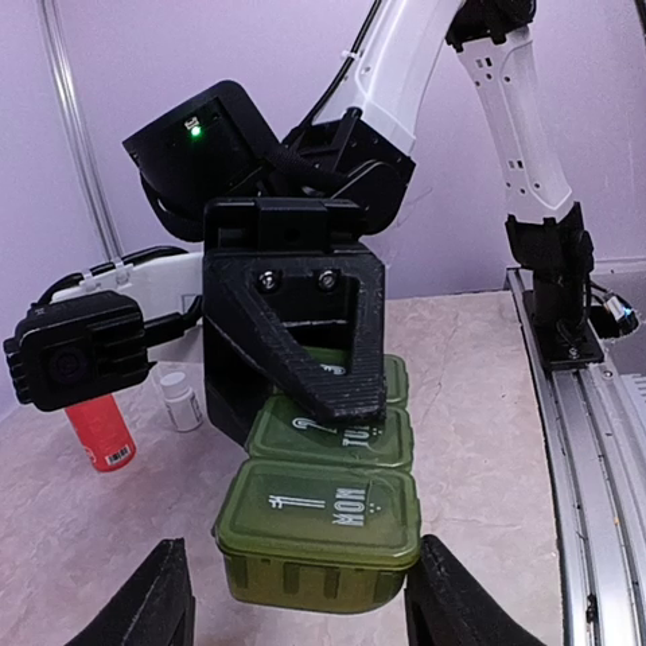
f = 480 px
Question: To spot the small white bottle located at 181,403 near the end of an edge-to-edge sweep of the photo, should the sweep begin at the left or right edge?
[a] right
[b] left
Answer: [a]

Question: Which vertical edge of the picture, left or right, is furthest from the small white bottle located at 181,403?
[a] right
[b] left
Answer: [a]

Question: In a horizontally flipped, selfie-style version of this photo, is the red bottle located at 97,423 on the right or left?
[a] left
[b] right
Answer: [b]

